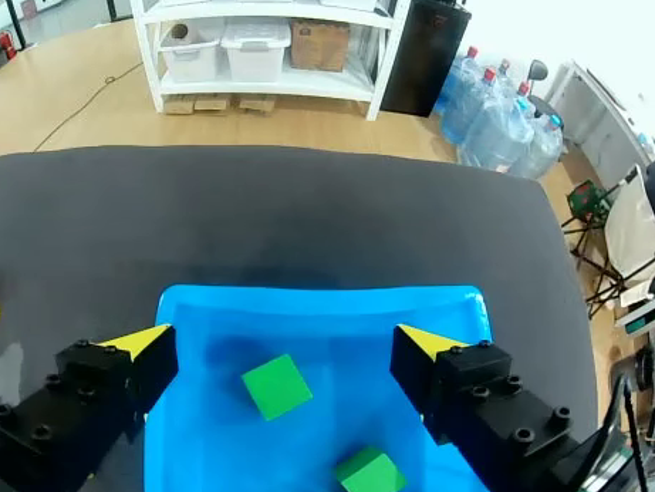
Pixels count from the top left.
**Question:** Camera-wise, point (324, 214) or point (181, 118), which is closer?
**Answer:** Point (324, 214)

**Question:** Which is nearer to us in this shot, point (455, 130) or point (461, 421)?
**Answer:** Point (461, 421)

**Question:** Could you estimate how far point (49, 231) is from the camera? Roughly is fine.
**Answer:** 19cm

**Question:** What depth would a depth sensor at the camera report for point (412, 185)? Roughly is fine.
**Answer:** 28cm

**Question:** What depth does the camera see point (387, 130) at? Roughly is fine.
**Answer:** 144cm

